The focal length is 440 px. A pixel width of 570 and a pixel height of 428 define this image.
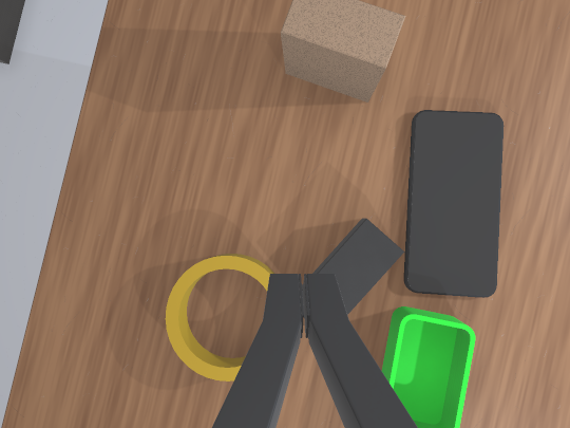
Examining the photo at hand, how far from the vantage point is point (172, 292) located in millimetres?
342

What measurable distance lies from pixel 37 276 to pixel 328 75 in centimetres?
127.7

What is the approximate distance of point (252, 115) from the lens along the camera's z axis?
14.42 inches

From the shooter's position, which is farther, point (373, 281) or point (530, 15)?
point (530, 15)

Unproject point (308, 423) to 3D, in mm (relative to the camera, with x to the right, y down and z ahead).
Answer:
(19, 170, 359)

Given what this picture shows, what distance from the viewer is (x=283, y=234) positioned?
1.191 ft

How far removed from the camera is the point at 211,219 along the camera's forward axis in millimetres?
366

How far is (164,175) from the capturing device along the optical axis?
0.369 m

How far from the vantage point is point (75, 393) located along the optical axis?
368mm

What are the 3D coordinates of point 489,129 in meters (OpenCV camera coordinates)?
(0.162, -0.067, 0.349)

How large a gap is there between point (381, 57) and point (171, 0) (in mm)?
202

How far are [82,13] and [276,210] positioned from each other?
1.283 m

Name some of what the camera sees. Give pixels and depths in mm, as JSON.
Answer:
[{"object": "block", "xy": [360, 261], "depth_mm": 331}, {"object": "box", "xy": [338, 40], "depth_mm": 282}, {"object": "phone", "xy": [454, 203], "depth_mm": 349}, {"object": "tray", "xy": [430, 370], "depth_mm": 353}]

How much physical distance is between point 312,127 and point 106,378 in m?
0.274

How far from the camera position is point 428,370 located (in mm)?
353

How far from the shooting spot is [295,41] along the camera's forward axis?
29.2 centimetres
